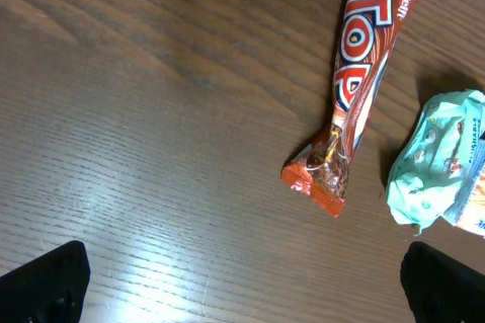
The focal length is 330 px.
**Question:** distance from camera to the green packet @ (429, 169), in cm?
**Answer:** 24.2cm

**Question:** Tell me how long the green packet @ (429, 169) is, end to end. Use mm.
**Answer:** 109mm

